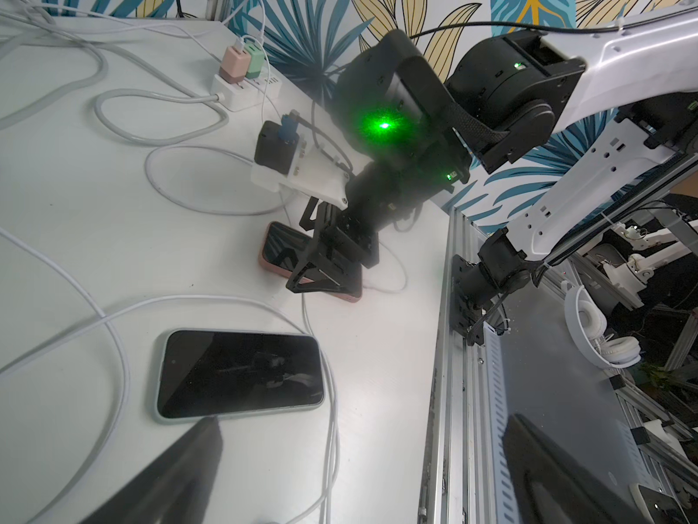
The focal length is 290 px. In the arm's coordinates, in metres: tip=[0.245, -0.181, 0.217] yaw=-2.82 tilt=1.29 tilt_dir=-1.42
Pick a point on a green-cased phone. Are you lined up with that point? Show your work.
Green-cased phone: at (241, 374)
Where the gripper would land, going straight down: (219, 508)
Gap right in the image ~ -0.012 m, ignoring height (the point only appears right of the landing spot because of the viewpoint)
Gap up in the image ~ 0.093 m
Image right, in the arm's axes = (cos(yaw), sin(yaw)) = (cos(-2.82), sin(-2.82)) = (-0.949, -0.316)
Image up, in the arm's axes = (-sin(yaw), cos(yaw)) = (0.316, -0.949)
Move = gap right * image right + gap up * image up = -0.012 * (-0.949, -0.316) + 0.093 * (0.316, -0.949) = (0.041, -0.084) m
Target = tip + move = (0.245, -0.181) + (0.041, -0.084) = (0.286, -0.265) m
Distance to move = sqrt(0.041**2 + (-0.084)**2) = 0.093 m
Lined up (within 0.02 m)? 0.093 >= 0.02, so no
